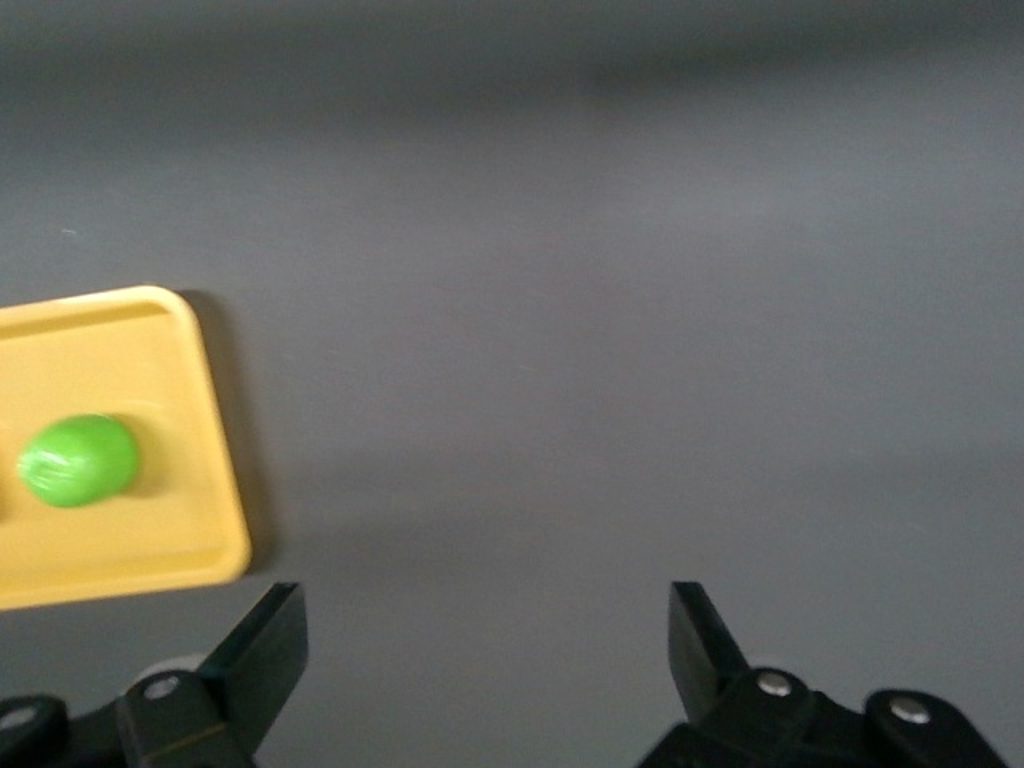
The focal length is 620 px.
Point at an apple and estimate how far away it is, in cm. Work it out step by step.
Pixel: (76, 461)
Endpoints: (65, 420), (93, 503)
Span in the image = √((93 − 65)² + (503 − 420)²) = 88 px
True span ≈ 7.4 cm
Depth = focal length × true span / span in the image = 620 × 7.4 / 88 = 52.1 cm
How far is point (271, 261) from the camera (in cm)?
52.6
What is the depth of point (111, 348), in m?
0.545
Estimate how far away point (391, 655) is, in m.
0.586
